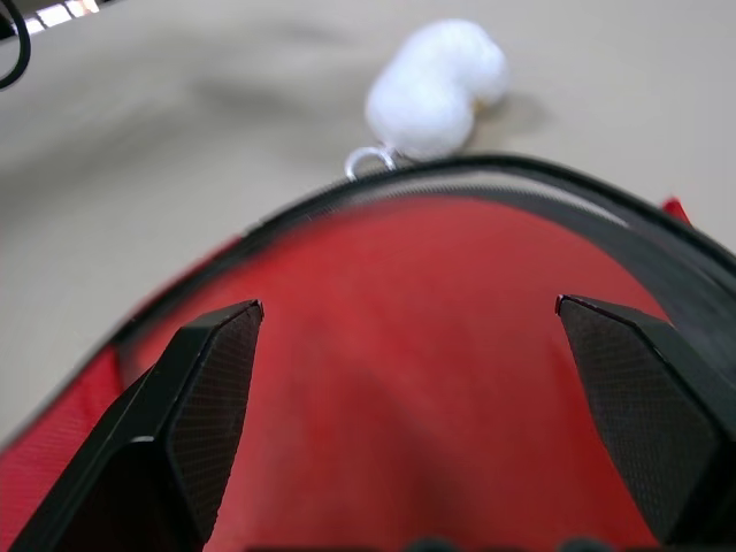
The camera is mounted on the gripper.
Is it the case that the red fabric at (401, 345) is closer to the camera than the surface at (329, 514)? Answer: no
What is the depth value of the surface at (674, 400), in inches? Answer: about 2.6 inches
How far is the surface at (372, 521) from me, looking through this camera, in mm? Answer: about 92 millimetres
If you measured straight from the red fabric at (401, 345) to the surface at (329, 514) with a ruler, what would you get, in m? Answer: about 0.042 metres
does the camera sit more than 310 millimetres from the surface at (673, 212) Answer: no
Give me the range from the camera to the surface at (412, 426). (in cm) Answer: about 10.3 centimetres
